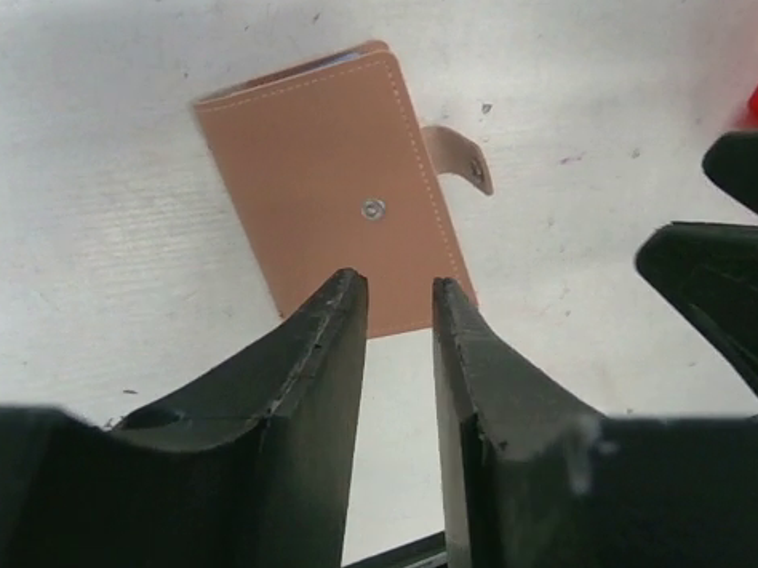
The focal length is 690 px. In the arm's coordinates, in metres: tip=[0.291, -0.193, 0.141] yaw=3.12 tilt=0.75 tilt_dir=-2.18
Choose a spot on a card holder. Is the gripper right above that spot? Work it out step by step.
Card holder: pixel (331, 165)
Spot straight below the gripper: (265, 180)
Offset right in the image ≈ 0.020 m
Offset up in the image ≈ 0.006 m
Image right, in the arm's axes = (cos(yaw), sin(yaw)) = (cos(3.12), sin(3.12)) = (-1.000, 0.022)
Image up, in the arm's axes = (-sin(yaw), cos(yaw)) = (-0.022, -1.000)
Move = offset right × image right + offset up × image up = 0.020 × (-1.000, 0.022) + 0.006 × (-0.022, -1.000) = (-0.020, -0.006) m
New position = tip + move = (0.291, -0.193) + (-0.020, -0.006) = (0.271, -0.199) m
Distance to move = √((-0.020)² + (-0.006)²) = 0.021 m
Lined up (within 0.02 m)? 0.021 ≥ 0.02, so no
